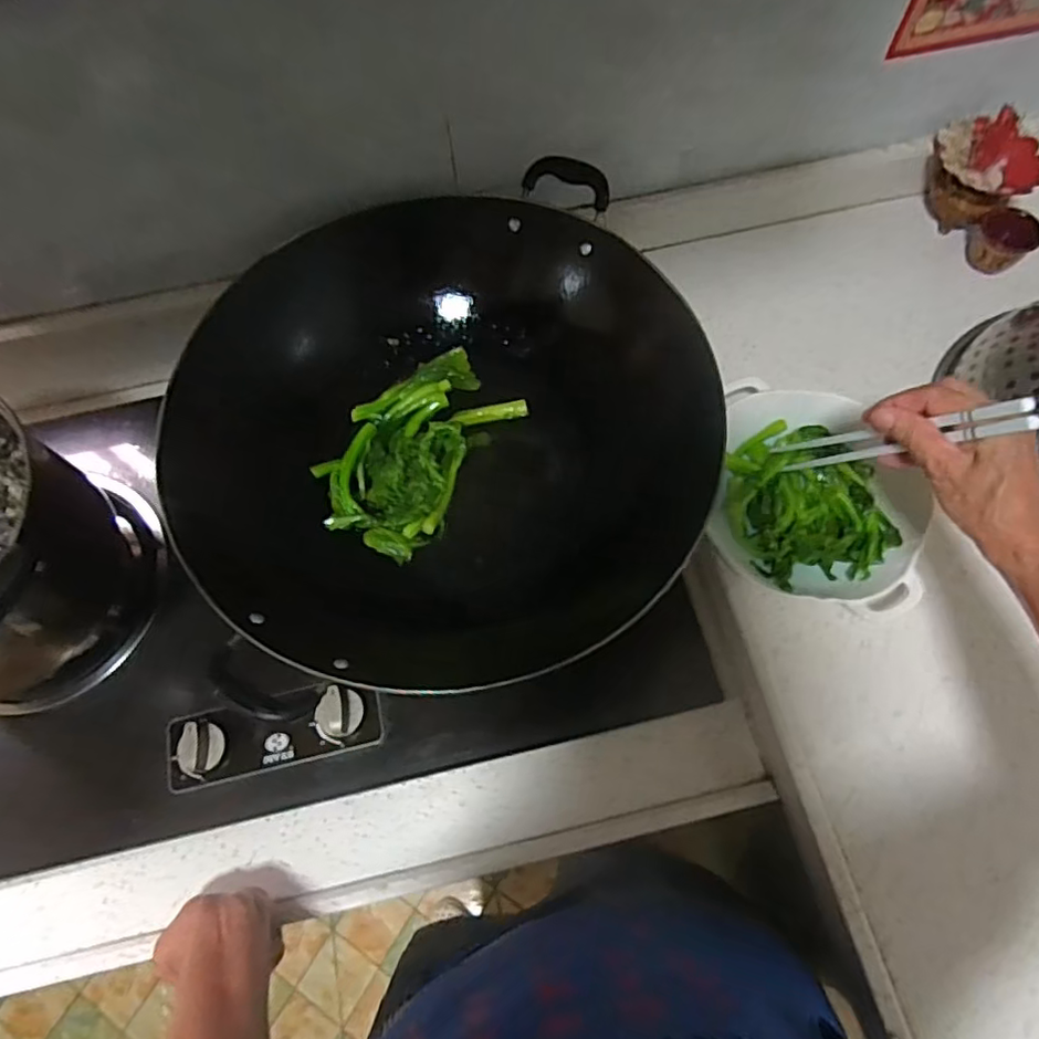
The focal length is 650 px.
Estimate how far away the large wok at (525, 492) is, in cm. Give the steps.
Edges: (159, 436), (727, 436)
Physical span ≈ 46.8 cm
Span in pixels = 727 - 159 = 568 px
Distance = focal length × physical span / span in pixels = 650 × 46.8 / 568 = 53.6 cm
